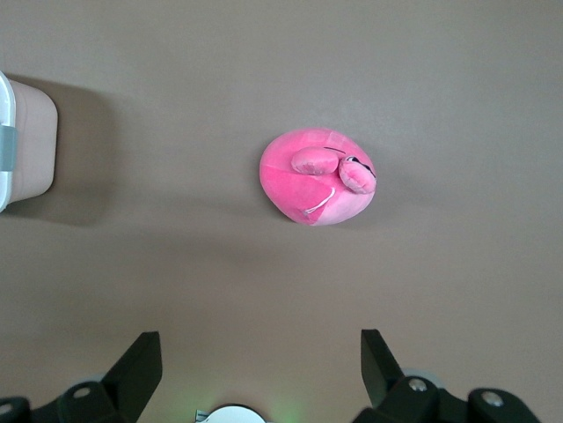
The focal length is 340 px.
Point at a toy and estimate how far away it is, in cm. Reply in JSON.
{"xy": [318, 175], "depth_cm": 47.0}
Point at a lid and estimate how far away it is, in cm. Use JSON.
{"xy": [9, 134], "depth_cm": 48.3}
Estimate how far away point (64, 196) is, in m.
0.648
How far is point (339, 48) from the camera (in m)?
0.582
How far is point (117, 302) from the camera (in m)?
0.681
